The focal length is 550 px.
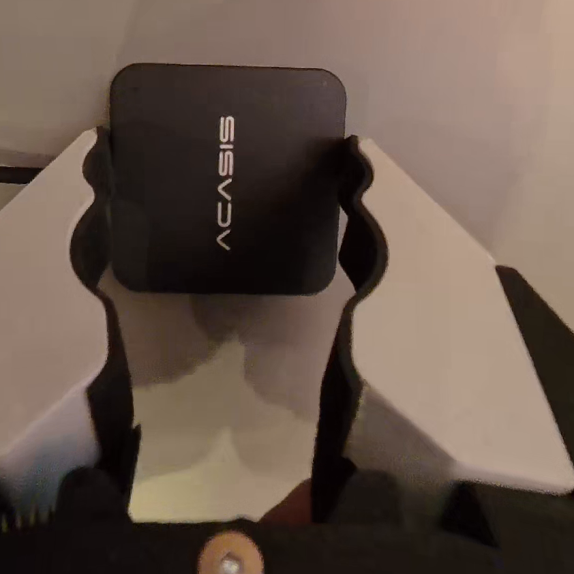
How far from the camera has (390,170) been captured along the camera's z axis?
4.56 inches

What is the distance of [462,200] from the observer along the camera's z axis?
16.1cm

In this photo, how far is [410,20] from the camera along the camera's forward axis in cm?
14.5

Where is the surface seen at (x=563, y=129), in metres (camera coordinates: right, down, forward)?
(0.076, -0.046, 0.157)

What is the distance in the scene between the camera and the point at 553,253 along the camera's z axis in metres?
0.168

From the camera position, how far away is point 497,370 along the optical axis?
8.0 cm

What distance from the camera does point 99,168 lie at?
0.115 metres

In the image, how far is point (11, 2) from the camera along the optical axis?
5.34 inches

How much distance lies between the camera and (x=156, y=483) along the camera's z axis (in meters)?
0.182

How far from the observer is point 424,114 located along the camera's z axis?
15.3 centimetres

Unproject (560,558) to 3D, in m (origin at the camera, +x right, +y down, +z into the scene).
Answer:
(0.026, 0.025, 0.063)

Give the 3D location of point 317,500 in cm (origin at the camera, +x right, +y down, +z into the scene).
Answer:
(0.7, 6.2, 18.5)
